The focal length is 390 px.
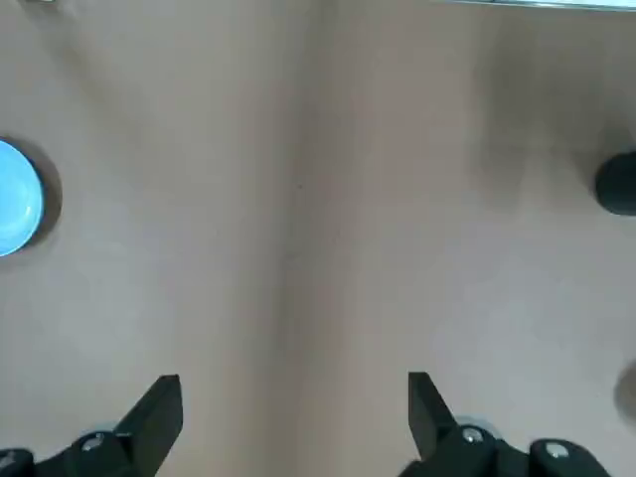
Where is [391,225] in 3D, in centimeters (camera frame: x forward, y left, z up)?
(61.6, -11.5, 2.4)

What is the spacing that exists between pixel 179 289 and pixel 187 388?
0.172 meters

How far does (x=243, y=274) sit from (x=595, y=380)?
1.958 ft

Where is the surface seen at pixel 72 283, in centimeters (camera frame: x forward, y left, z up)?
(65.5, 42.4, -7.5)

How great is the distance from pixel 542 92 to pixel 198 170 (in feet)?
1.815

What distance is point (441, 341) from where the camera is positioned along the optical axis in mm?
626

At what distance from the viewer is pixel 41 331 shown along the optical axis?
66.5 cm

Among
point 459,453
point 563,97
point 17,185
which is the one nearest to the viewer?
point 459,453

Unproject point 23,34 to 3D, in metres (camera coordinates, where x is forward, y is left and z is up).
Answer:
(0.625, 0.482, 0.336)

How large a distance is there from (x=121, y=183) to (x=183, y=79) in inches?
7.79

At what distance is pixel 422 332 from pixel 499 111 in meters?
0.368

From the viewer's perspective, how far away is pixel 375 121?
0.605 meters

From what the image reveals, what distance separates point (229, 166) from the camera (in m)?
0.623

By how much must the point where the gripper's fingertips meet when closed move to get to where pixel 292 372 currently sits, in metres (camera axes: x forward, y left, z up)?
(0.489, 0.036, -0.167)

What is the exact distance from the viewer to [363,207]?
0.616 meters

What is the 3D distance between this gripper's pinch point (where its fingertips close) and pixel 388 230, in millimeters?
481

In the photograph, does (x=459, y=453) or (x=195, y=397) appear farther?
(x=195, y=397)

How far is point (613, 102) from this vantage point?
1.911 feet

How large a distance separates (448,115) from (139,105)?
19.53 inches

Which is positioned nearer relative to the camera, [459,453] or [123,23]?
[459,453]

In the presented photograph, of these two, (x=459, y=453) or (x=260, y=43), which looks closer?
(x=459, y=453)

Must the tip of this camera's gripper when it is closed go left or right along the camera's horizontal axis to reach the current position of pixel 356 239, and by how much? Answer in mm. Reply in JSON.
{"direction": "right", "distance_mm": 68}

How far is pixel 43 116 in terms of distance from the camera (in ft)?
2.082

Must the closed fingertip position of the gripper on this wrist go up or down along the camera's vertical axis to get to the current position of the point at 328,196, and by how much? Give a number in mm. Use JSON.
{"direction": "up", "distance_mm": 125}

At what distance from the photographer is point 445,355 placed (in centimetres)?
62.8

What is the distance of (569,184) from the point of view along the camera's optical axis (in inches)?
23.44

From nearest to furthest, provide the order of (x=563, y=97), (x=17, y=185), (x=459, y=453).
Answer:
1. (x=459, y=453)
2. (x=563, y=97)
3. (x=17, y=185)
